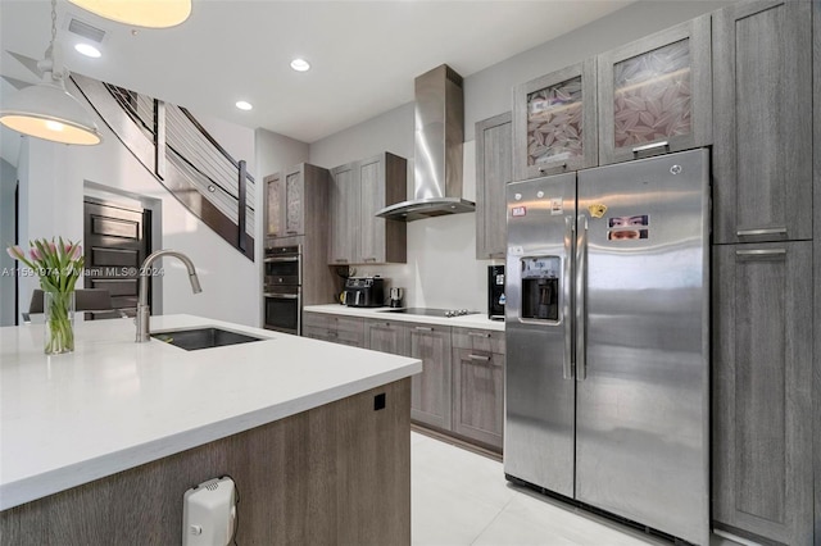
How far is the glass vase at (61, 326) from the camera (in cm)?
132.8
